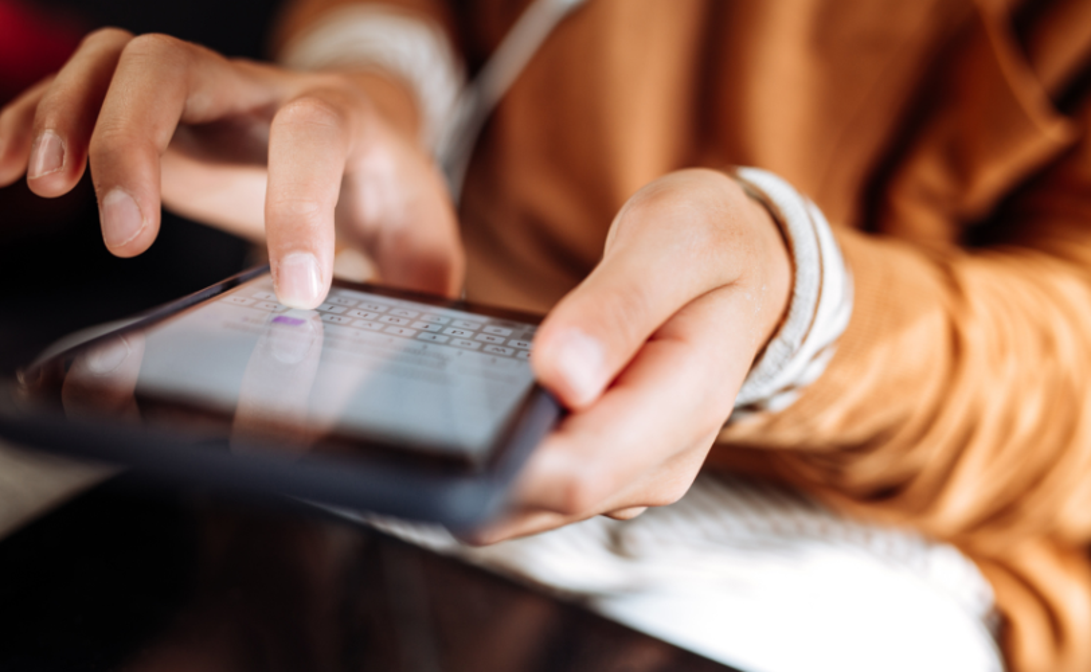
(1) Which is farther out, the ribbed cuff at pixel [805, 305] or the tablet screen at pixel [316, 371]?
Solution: The ribbed cuff, by depth.
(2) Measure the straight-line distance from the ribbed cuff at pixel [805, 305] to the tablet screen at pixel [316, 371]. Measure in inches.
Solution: It's about 6.7 inches.
